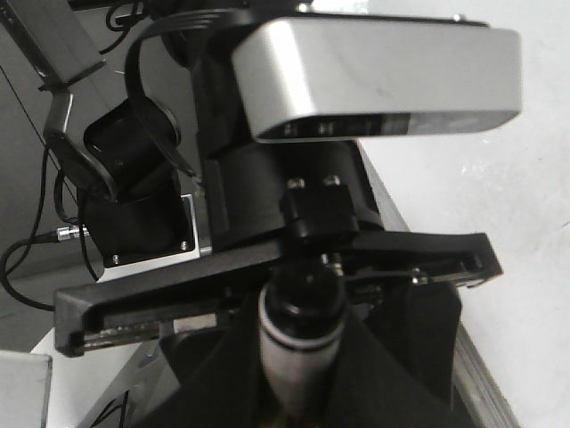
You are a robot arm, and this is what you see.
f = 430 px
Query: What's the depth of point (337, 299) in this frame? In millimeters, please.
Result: It's 78 millimeters away.
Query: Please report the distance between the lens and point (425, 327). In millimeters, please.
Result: Approximately 145 millimeters.
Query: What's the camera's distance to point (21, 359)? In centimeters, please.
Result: 13.3 centimeters.
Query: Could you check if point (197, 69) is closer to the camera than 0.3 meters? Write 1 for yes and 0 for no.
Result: 1
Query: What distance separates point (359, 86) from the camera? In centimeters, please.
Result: Roughly 10.5 centimeters from the viewpoint.
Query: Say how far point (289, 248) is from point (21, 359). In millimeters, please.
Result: Roughly 88 millimeters in a straight line.
